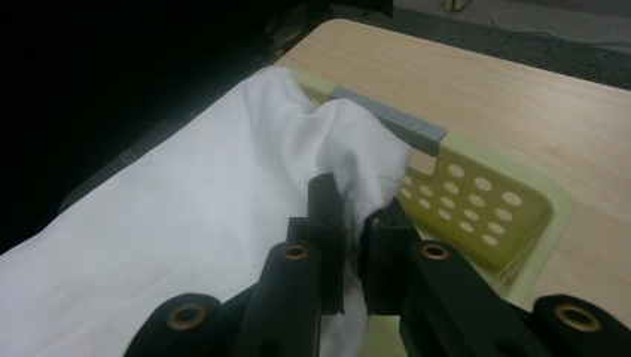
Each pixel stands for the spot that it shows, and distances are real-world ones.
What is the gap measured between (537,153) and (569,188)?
34 millimetres

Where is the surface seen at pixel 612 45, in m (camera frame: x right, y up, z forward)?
(1.077, 0.483, 1.167)

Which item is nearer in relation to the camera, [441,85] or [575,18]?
[441,85]

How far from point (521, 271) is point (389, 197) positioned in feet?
0.282

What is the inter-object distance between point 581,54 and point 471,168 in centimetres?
141.6

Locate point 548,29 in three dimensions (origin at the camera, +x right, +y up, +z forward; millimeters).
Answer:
(931, 598, 1280)

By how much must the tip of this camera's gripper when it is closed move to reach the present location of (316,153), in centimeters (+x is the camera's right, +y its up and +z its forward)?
(-0.8, 1.7, 3.0)

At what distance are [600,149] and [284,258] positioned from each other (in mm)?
279

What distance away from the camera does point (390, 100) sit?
0.314 meters

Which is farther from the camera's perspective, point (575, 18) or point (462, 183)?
point (575, 18)

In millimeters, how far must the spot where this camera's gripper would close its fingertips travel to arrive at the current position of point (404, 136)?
93

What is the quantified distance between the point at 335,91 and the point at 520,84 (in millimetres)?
190

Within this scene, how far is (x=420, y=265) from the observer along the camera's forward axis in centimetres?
6.6

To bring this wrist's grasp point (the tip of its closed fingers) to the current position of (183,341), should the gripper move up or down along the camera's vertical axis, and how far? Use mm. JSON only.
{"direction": "down", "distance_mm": 20}

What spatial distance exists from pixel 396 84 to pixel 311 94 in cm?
13.5

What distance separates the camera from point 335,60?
36.8 centimetres

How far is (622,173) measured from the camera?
8.86 inches

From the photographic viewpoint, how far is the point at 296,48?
39.9cm

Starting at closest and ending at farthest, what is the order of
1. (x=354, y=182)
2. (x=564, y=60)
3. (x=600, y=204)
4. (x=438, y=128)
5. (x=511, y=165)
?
1. (x=354, y=182)
2. (x=511, y=165)
3. (x=438, y=128)
4. (x=600, y=204)
5. (x=564, y=60)

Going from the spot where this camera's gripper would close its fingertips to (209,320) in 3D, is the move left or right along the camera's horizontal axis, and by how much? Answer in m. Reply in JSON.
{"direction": "left", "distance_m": 0.027}

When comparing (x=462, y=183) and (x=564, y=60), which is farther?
(x=564, y=60)

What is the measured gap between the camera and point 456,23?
142.4 cm

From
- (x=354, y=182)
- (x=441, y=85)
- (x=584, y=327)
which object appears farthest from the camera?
(x=441, y=85)

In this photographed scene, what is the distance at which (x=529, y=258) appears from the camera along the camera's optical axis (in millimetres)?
133

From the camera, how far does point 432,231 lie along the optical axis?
22.8 centimetres

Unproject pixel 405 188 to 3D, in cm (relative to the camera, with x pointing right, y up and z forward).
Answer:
(6.2, -0.7, 22.3)

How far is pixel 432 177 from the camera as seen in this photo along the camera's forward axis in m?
0.196
